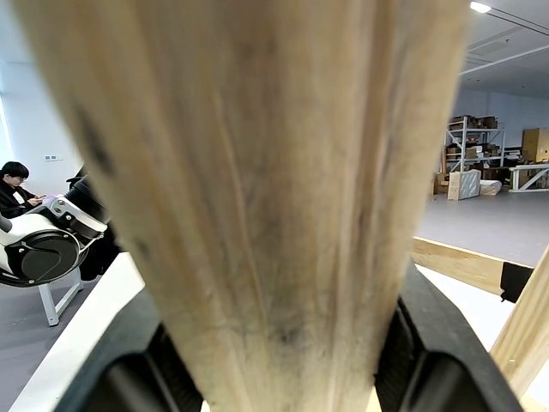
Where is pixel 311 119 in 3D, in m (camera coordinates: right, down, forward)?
(0.005, -0.018, 0.046)

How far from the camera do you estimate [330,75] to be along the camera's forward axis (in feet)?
0.14

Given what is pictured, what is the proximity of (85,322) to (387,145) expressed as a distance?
517mm

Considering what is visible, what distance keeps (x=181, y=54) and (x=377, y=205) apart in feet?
0.14

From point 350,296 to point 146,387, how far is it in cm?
5.7

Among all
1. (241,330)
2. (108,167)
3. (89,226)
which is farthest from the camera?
(89,226)

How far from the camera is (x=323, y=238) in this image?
0.06 m

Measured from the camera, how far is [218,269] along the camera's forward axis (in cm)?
5.8

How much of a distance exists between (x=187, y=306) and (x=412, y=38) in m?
0.07

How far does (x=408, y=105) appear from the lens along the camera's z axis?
0.143 feet

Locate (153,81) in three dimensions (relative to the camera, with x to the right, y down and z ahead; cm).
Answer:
(-2.0, -2.1, 4.0)

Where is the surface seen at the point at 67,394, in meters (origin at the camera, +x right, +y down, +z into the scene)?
(-0.053, 0.043, 0.063)

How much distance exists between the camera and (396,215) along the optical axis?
2.09 inches

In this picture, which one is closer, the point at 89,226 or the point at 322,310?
the point at 322,310

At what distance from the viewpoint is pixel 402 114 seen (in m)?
0.04

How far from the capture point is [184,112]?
0.148 feet

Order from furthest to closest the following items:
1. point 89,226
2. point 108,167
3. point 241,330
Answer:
point 89,226
point 241,330
point 108,167

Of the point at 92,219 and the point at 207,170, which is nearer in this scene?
the point at 207,170

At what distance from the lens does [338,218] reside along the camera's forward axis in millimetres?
54

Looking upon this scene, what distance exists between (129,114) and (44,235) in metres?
0.37

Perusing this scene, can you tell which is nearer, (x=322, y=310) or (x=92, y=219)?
(x=322, y=310)

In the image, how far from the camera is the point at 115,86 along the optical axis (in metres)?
0.04

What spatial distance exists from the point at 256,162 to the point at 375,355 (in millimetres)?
57
